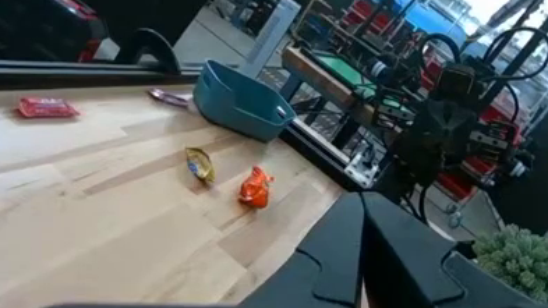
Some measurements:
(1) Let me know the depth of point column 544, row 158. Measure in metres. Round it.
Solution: The depth is 4.49 m.
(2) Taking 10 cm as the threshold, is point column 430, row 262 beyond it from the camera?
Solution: nope
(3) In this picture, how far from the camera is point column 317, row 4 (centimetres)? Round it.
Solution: It's 485 cm away.
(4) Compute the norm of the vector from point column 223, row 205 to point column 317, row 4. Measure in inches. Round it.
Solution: It comes to 185 in.
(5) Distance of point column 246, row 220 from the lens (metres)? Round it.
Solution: About 0.50 m from the camera.
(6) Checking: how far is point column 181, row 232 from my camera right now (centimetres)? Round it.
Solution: I'd estimate 42 cm.
